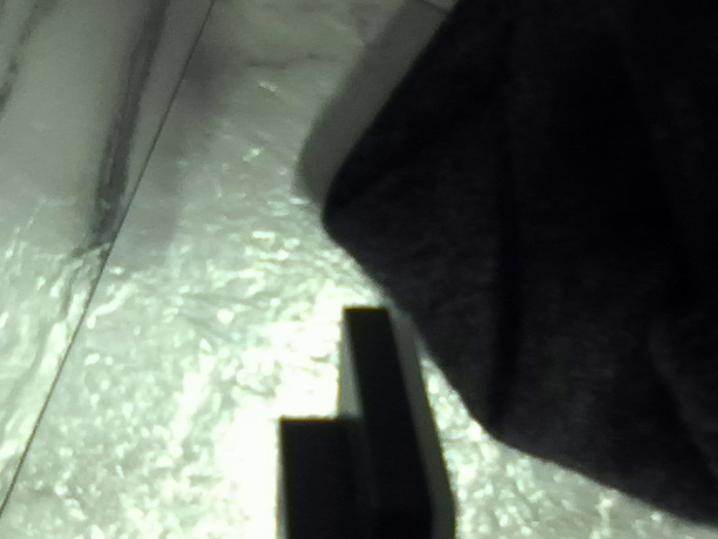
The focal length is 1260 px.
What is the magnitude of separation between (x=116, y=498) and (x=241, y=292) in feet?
0.120

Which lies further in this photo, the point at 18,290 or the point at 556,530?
the point at 556,530

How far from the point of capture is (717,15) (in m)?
0.139

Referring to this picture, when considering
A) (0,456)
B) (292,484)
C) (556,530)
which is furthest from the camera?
(556,530)

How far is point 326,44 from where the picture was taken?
18.1 centimetres

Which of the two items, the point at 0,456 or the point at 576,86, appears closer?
the point at 576,86

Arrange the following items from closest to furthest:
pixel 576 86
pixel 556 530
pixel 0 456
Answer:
pixel 576 86
pixel 0 456
pixel 556 530

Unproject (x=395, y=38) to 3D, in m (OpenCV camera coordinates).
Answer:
(0.005, -0.032, 0.184)

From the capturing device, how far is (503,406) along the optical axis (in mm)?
177

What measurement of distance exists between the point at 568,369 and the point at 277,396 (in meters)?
0.048

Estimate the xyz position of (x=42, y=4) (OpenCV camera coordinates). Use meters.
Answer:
(-0.041, -0.034, 0.167)

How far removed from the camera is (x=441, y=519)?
11.2 centimetres

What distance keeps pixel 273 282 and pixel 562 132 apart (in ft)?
0.160

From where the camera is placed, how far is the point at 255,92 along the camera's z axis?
179 millimetres

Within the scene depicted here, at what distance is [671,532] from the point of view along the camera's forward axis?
0.226 meters

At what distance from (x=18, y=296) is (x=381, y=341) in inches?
2.50

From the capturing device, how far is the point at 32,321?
0.581 feet

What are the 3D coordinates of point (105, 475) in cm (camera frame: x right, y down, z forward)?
(-3.8, 3.1, 18.7)

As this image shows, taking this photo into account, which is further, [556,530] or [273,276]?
[556,530]

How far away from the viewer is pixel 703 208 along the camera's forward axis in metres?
0.143

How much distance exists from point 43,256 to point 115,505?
0.132 feet

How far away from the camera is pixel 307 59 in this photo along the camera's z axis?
18.1 cm
